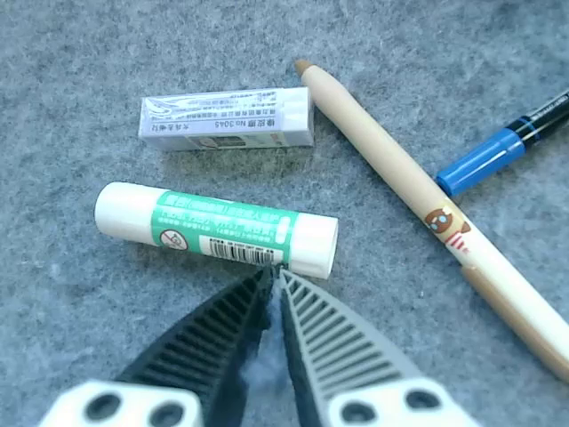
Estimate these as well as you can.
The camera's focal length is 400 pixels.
Exceeds 0.84 centimetres in width: the glue stick? Return a boolean.
Answer: True
How much is the width of the small white eraser at (260, 117)? Roughly is fine. Don't use digits.
Answer: Two centimetres
how long the small white eraser at (260, 117) in real life
Roughly is fine. Don't use digits.
Answer: Six centimetres
Measure longest side of the glue stick. Roughly is fine. Don't use digits.
Answer: Eight centimetres
